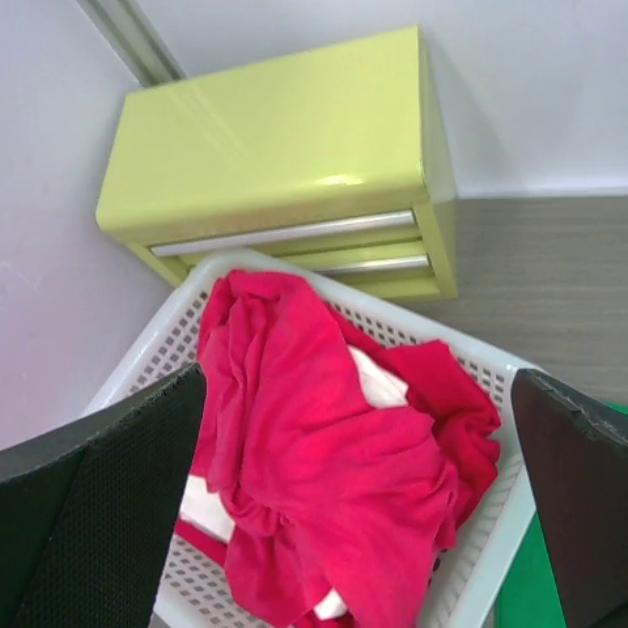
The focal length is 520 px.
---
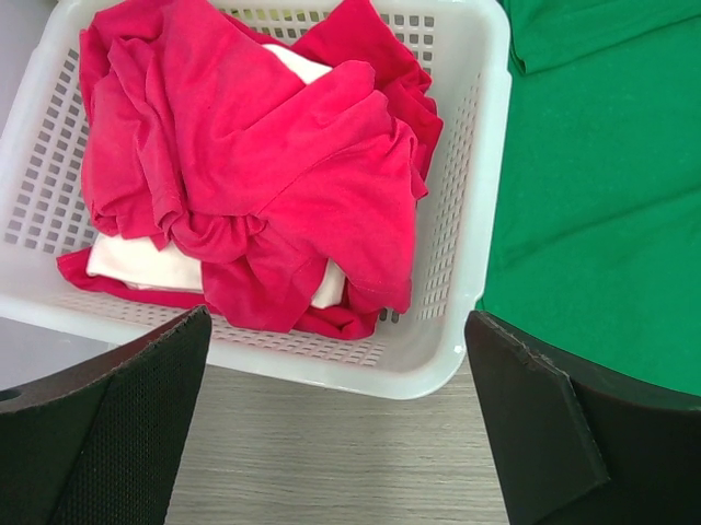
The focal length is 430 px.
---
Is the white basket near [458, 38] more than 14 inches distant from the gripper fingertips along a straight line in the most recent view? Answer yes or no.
No.
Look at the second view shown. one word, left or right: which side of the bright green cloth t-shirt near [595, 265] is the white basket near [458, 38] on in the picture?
Left.
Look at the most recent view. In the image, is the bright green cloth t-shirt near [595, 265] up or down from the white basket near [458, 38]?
Down.
